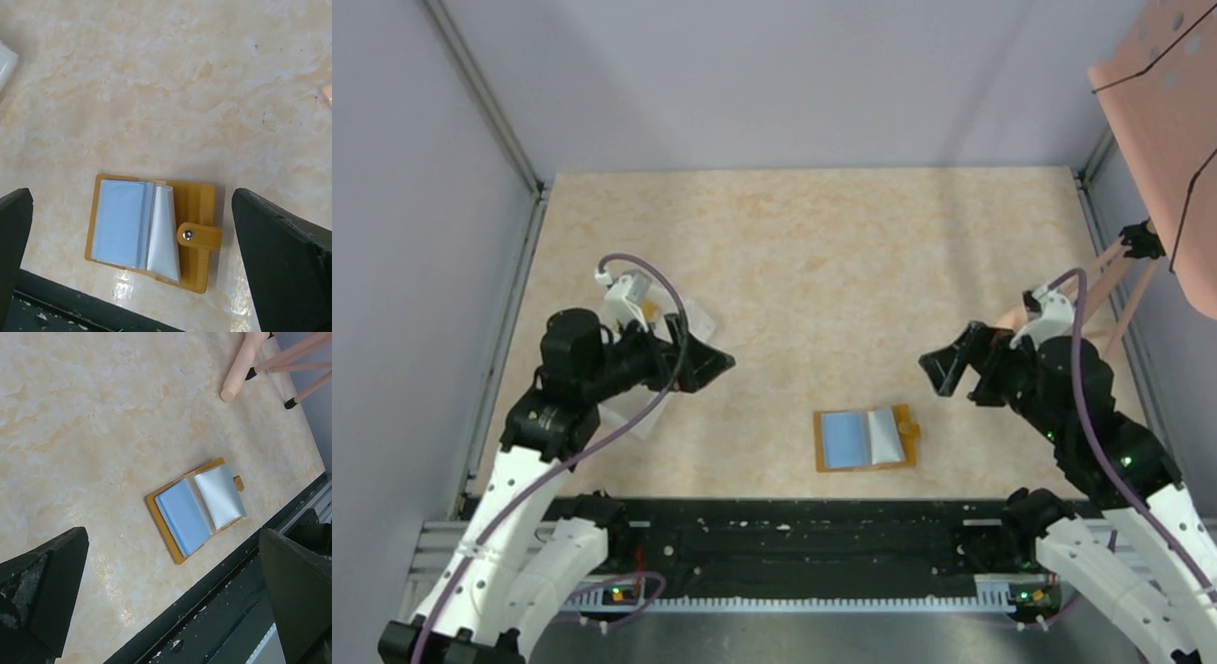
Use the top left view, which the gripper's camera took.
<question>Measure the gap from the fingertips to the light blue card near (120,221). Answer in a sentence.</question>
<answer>Right now, the light blue card near (120,221) is 246 millimeters from the gripper tips.</answer>
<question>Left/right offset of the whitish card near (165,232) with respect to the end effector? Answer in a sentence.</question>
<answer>The left/right displacement of the whitish card near (165,232) relative to the tool tip is 29 millimeters right.</answer>
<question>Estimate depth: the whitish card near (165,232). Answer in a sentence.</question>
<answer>Seen from the camera, the whitish card near (165,232) lies at a depth of 333 millimeters.</answer>
